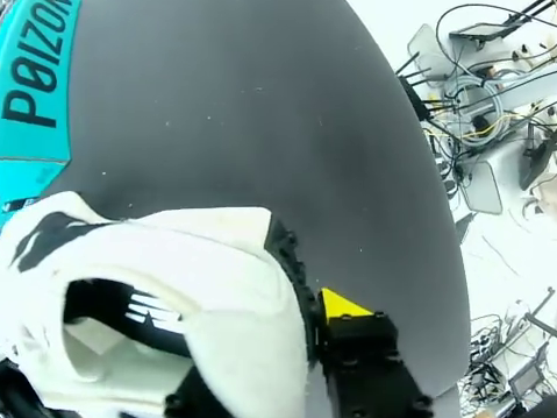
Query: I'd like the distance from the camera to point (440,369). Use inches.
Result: 9.3 inches.
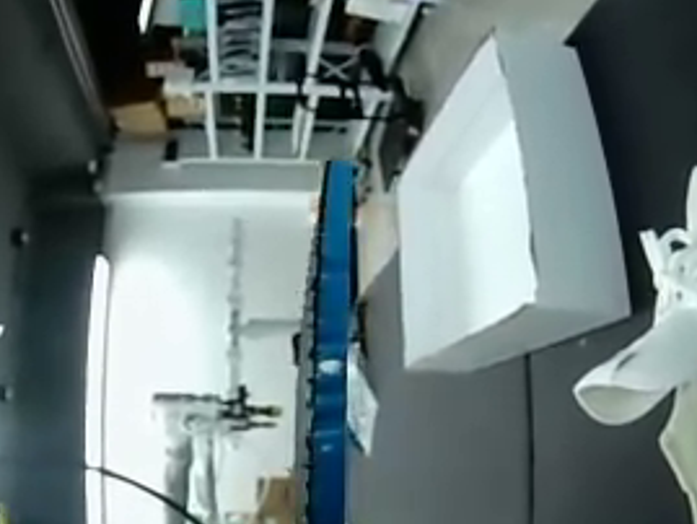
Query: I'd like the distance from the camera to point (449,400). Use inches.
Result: 33.6 inches.
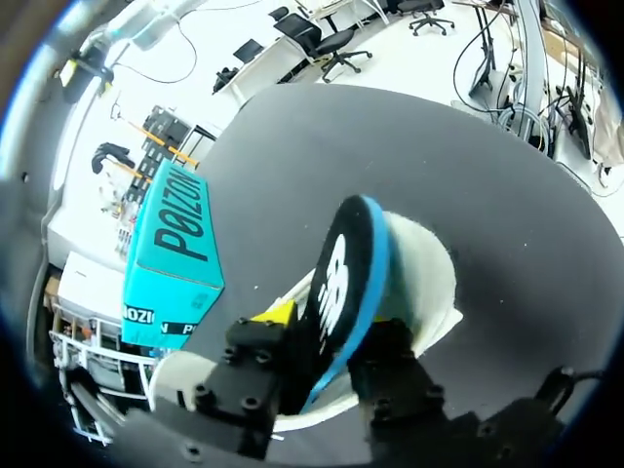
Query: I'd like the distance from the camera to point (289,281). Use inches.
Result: 9.3 inches.
